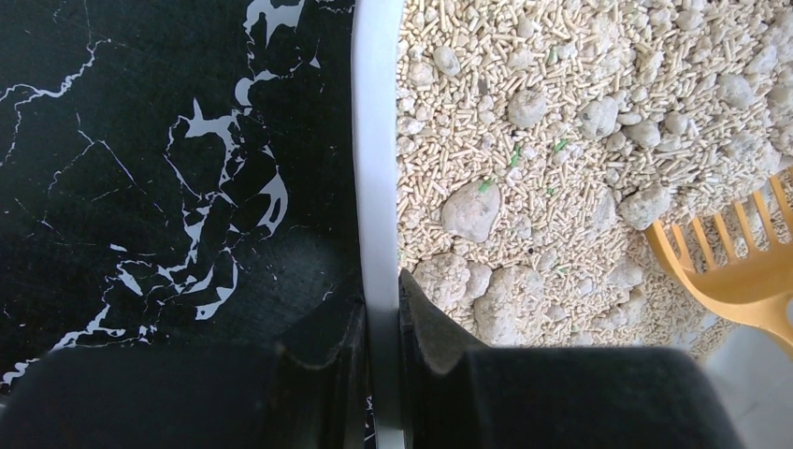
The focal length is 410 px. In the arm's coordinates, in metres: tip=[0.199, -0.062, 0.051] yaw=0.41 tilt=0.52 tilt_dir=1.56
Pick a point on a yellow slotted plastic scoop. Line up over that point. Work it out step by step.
Yellow slotted plastic scoop: pixel (742, 289)
Going straight down, the gripper lands at: (365, 235)
Offset right in the image: about 0.182 m
Offset up in the image: about -0.031 m
Image right, in the arm's axes = (cos(yaw), sin(yaw)) = (cos(0.41), sin(0.41)) = (0.917, 0.399)
Image up, in the arm's axes = (-sin(yaw), cos(yaw)) = (-0.399, 0.917)
Move = offset right * image right + offset up * image up = 0.182 * (0.917, 0.399) + (-0.031) * (-0.399, 0.917) = (0.179, 0.044) m
Goal = tip + move = (0.199, -0.062) + (0.179, 0.044) = (0.378, -0.018) m
Distance to move = sqrt(0.179^2 + 0.044^2) = 0.184 m
Lined up before the move (within 0.02 m)? 0.184 >= 0.02, so no
